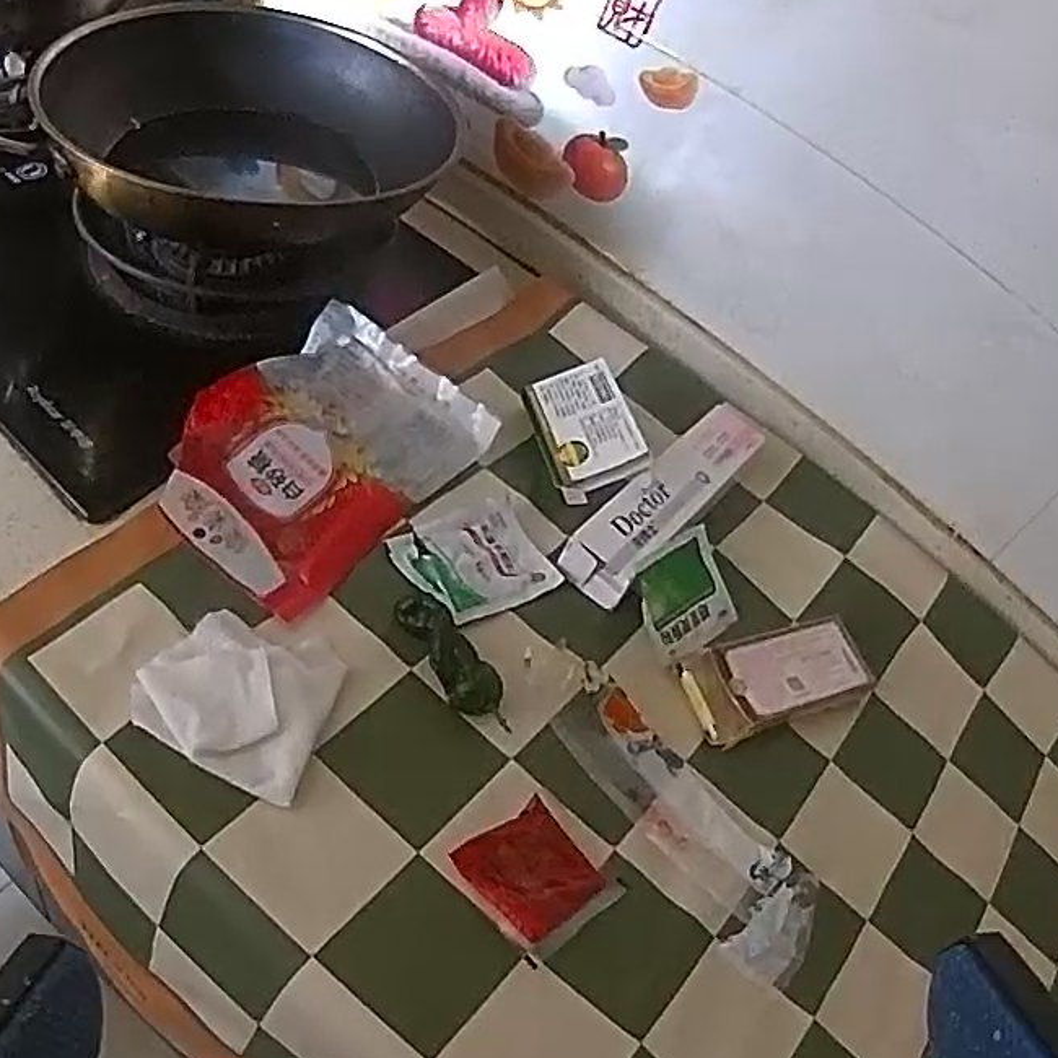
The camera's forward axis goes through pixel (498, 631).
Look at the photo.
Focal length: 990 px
**In the camera's frame, with x right, y down, z forward, what is the (x, y, z) position of the wok in meters?**
(-0.211, -0.423, 0.704)

**Determine the vector, in meters, from the camera's origin to the red sauce packet, with components along x right, y down, z forward.**
(0.012, 0.115, 0.511)

**The camera defines the axes x right, y down, z forward. What's the position of the crumpled white tissue relative to it in meters?**
(-0.139, 0.024, 0.500)

